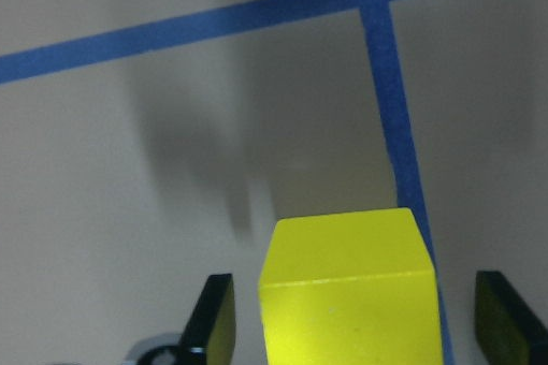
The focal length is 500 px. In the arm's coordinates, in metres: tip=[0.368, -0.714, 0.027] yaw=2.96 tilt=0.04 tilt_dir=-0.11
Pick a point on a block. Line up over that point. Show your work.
Block: at (348, 293)
Where the gripper would land: (353, 292)
Gap right in the picture ≈ -0.002 m
Gap up in the picture ≈ 0.010 m
Picture right, in the arm's axes = (cos(yaw), sin(yaw)) = (cos(2.96), sin(2.96)) = (-0.984, 0.181)
Picture up, in the arm's axes = (-sin(yaw), cos(yaw)) = (-0.181, -0.984)
Move = gap right × picture right + gap up × picture up = -0.002 × (-0.984, 0.181) + 0.010 × (-0.181, -0.984) = (0.000, -0.010) m
New position = tip + move = (0.368, -0.714) + (0.000, -0.010) = (0.368, -0.724) m
Distance to move = √(0.000² + (-0.010)²) = 0.010 m
Lined up before the move (within 0.02 m)? 0.010 < 0.02, so yes
